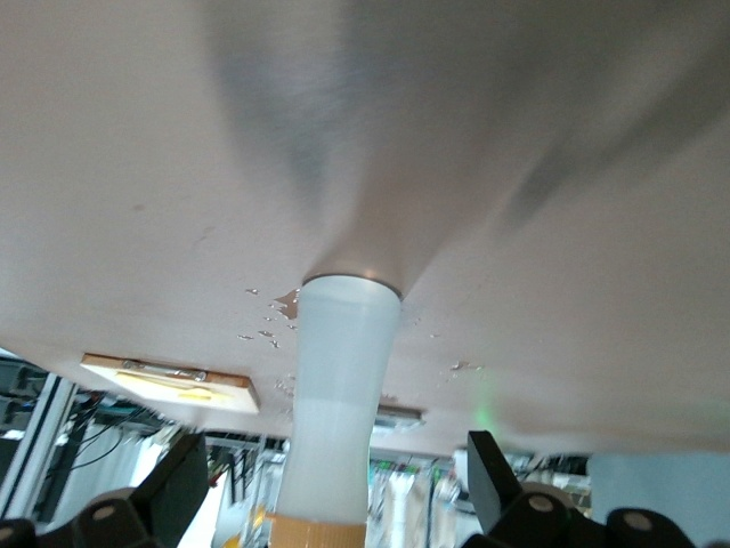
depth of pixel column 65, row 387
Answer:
0.782 m
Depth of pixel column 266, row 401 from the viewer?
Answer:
0.900 m
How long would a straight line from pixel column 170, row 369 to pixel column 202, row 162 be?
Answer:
0.529 m
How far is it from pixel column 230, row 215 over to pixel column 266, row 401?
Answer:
0.741 m
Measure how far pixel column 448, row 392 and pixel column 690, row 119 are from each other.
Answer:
0.499 m
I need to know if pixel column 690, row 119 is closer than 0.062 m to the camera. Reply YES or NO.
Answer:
NO
